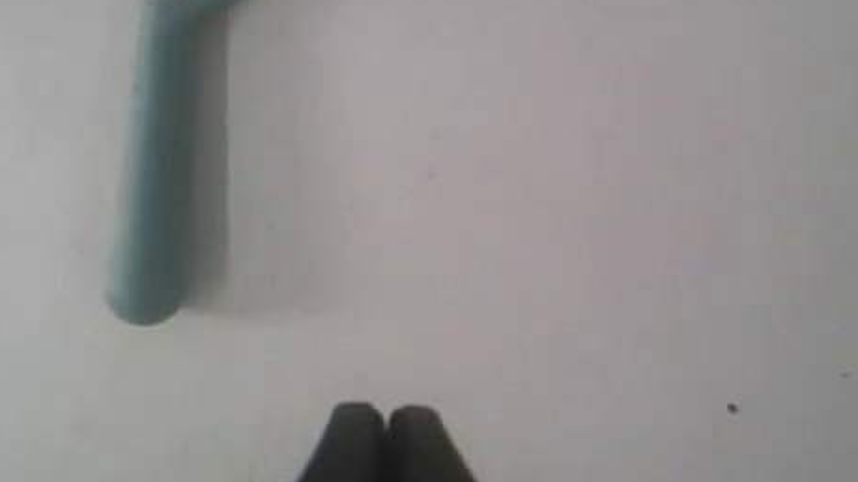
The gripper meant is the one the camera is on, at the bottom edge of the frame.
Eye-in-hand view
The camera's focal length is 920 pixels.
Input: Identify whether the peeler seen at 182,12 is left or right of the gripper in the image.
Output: Left, no doubt.
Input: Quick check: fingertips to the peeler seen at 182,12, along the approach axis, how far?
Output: 183 mm more.
